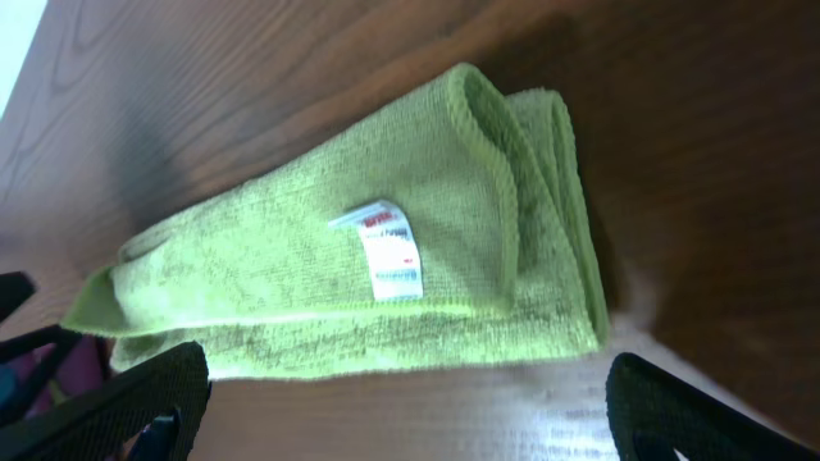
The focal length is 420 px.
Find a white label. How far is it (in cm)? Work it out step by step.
Location: (379, 219)
Opposite edges: (360, 209), (416, 298)
Size in the image = sqrt((416 - 360)^2 + (298 - 209)^2) = 105 px
Real size: about 3.3 cm
Depth = focal length * real size / size in the image = 420 * 3.3 / 105 = 13.2 cm
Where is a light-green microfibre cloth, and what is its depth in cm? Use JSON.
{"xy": [237, 279], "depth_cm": 18.0}
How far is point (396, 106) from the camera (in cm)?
11.0
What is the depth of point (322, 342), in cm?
16.3
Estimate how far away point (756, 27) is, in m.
0.093
